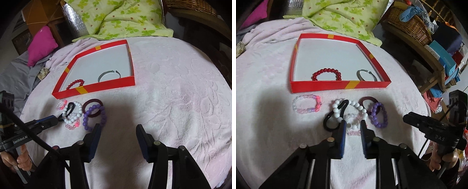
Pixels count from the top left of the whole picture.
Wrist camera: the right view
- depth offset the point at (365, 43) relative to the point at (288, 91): 372mm
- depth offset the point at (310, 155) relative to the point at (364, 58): -256mm
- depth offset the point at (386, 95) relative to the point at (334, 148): 181mm
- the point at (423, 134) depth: 242mm
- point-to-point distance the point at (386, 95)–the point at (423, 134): 227mm
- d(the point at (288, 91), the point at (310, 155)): 137mm
